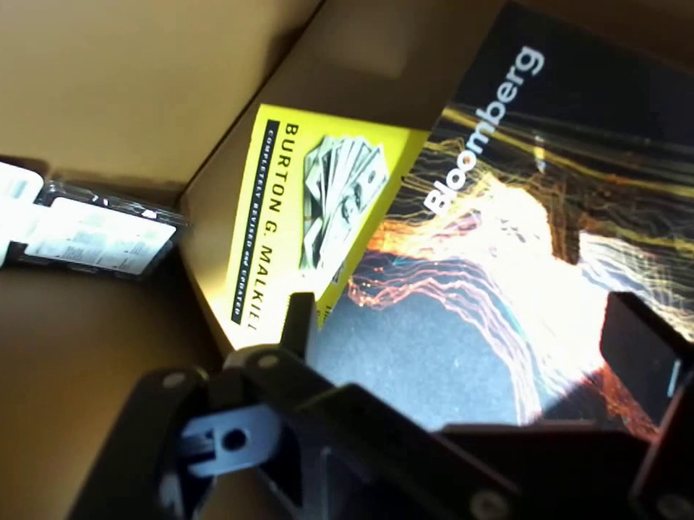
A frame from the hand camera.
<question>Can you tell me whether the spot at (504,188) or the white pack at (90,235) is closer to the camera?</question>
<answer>spot at (504,188)</answer>
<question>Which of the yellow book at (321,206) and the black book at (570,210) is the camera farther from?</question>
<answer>yellow book</answer>
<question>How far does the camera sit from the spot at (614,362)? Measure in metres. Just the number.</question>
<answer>0.152</answer>
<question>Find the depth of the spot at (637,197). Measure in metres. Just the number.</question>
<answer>0.179</answer>
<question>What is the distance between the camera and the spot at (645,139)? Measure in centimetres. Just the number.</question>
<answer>17.7</answer>
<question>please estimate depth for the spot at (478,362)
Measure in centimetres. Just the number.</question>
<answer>22.0</answer>
